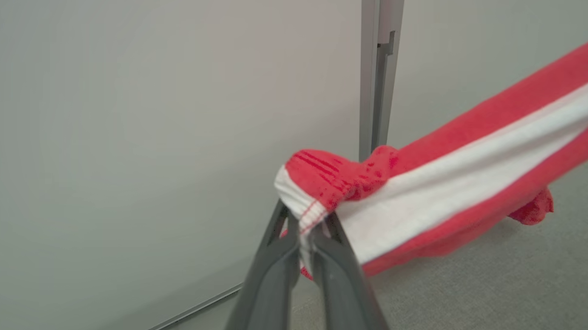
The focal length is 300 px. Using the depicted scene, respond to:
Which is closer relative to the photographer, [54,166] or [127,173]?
[54,166]

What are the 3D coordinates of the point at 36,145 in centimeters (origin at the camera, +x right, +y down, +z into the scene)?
(-24.7, -1.9, 29.2)

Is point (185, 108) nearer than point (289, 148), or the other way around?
point (185, 108)

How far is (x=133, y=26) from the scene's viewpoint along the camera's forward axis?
262mm

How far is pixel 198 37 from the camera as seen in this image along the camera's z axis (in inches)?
11.39

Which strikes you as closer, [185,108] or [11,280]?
[185,108]

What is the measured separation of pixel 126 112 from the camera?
308mm

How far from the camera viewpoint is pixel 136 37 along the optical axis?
10.56 inches

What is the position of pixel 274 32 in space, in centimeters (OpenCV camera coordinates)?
(-2.1, -14.1, 31.5)

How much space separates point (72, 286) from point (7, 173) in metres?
0.212

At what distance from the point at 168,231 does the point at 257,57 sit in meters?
0.278

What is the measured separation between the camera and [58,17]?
236mm

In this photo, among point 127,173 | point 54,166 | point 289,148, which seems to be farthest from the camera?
point 289,148

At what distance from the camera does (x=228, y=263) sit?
552 millimetres

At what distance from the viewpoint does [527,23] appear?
464mm

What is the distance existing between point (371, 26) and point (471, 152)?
0.313 meters

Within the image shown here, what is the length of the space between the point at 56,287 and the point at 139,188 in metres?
0.202

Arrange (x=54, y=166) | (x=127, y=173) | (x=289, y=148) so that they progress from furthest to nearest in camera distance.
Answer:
(x=289, y=148) > (x=127, y=173) > (x=54, y=166)

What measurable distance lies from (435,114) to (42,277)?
0.649 meters

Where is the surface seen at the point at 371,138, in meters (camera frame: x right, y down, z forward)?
(0.132, -0.044, 0.504)

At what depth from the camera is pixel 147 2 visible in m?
0.254

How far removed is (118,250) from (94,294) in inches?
3.97

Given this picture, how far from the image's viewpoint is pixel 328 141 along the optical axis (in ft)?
1.506
